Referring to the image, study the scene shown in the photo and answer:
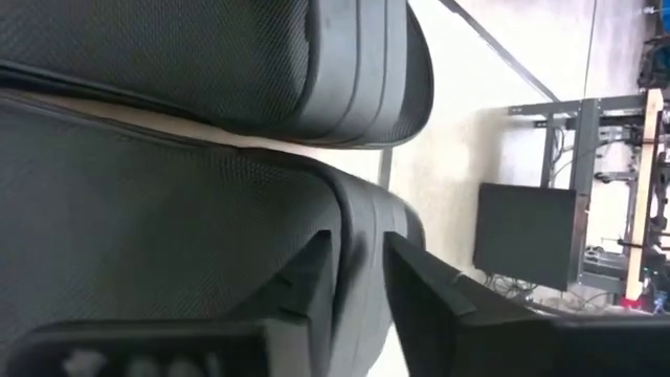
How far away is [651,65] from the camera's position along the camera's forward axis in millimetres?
5275

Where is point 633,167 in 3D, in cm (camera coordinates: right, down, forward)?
(188.8, -11.8, 211.3)

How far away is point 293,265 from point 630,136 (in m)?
2.867

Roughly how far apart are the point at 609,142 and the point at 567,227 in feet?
2.572

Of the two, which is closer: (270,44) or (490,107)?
(270,44)

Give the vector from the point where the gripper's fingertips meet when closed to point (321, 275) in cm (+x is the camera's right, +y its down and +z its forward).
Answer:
(-1.3, 0.2, -3.2)

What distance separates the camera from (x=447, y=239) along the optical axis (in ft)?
6.914

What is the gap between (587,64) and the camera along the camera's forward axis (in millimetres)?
3663

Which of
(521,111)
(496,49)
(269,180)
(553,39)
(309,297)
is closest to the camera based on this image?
(309,297)

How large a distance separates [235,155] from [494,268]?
8.130 feet

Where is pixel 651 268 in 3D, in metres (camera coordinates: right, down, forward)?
(2.022, 0.524, 2.140)

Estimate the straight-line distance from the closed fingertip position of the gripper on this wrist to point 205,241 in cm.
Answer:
6.0

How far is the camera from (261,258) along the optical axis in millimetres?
127

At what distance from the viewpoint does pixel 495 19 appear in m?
2.283

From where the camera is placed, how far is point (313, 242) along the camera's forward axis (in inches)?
3.75

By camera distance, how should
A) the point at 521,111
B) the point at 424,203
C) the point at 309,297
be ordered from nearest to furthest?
the point at 309,297 < the point at 424,203 < the point at 521,111

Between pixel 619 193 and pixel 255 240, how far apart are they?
2818mm

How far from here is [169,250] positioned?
0.408ft

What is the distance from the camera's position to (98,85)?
0.305 ft

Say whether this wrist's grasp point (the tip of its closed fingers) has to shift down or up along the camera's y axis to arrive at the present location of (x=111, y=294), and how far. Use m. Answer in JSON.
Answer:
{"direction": "down", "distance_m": 0.019}

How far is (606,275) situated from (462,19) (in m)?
1.862

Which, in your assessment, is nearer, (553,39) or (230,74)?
(230,74)

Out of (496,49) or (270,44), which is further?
(496,49)

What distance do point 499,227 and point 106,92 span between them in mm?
2447

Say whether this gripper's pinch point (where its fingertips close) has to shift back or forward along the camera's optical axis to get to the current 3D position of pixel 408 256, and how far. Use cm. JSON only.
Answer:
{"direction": "back", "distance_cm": 2.4}

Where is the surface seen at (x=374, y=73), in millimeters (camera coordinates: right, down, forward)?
(16, -44, 134)

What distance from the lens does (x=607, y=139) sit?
7.423 ft
